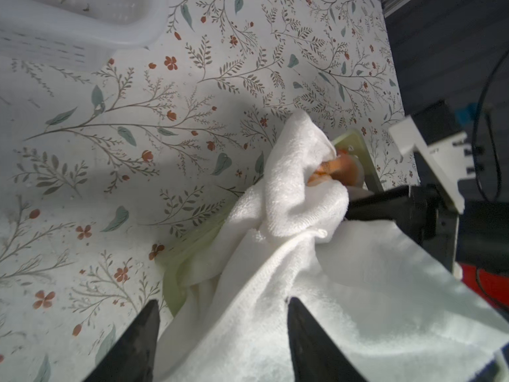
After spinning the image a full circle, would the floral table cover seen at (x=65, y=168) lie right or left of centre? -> left
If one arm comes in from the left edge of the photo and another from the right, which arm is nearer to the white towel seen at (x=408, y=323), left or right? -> right
